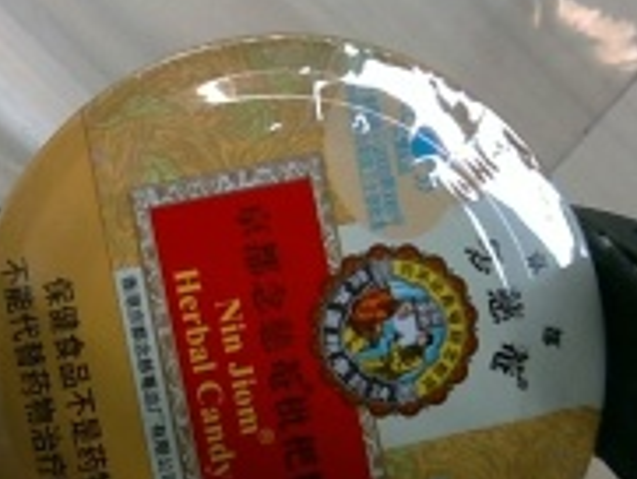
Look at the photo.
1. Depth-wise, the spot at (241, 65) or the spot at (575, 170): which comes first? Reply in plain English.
The spot at (241, 65) is the nearer one.
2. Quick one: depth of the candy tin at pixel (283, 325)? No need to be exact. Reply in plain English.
Roughly 7 centimeters from the viewpoint.
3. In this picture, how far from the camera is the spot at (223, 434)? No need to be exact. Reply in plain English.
It's 7 centimeters away.
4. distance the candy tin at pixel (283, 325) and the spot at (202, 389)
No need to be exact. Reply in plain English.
~1 centimeter
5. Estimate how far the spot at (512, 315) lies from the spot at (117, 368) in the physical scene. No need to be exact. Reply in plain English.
Looks like 4 centimeters.
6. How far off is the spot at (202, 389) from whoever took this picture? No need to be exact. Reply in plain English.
It's about 7 centimeters away.
